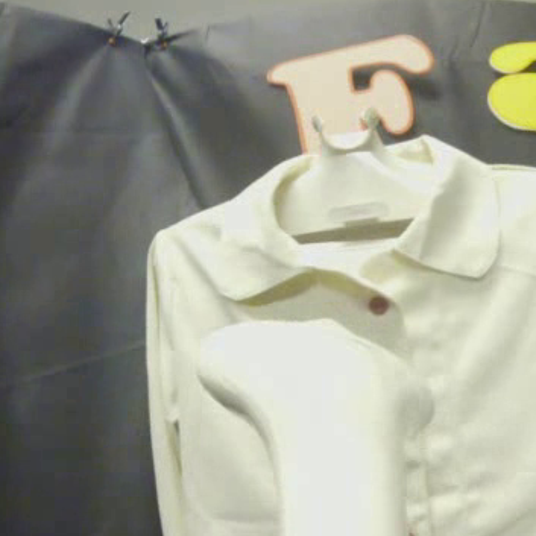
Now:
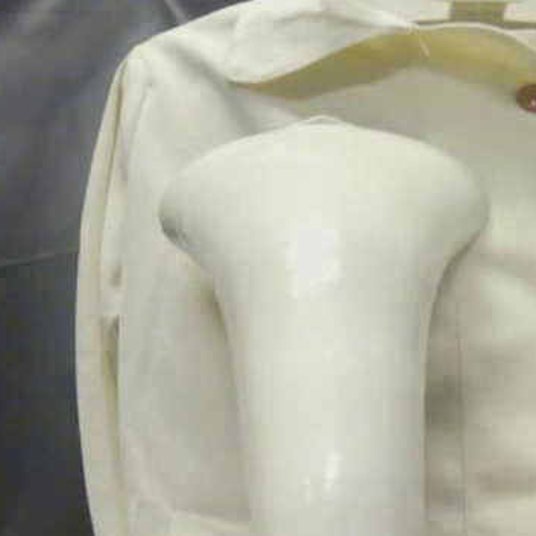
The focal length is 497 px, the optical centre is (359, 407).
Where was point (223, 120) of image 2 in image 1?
[220, 315]
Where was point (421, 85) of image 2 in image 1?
[320, 302]
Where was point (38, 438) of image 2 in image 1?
[113, 476]
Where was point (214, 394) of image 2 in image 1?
[230, 463]
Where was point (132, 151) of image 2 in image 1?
[174, 331]
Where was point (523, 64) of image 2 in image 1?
[371, 288]
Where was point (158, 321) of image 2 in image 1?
[201, 428]
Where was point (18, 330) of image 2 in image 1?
[95, 407]
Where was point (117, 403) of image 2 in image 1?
[180, 464]
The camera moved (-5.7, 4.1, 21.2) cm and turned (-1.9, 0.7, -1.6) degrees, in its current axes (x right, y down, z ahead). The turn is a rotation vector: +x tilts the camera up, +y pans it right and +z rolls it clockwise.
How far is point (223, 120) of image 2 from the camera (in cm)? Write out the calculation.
Match in image 1: (220, 315)
Lens distortion: too large to triangulate
Depth ≈ 16.9 cm
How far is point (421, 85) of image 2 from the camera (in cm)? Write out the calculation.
Match in image 1: (320, 302)
Lens distortion: too large to triangulate
Depth ≈ 15.7 cm
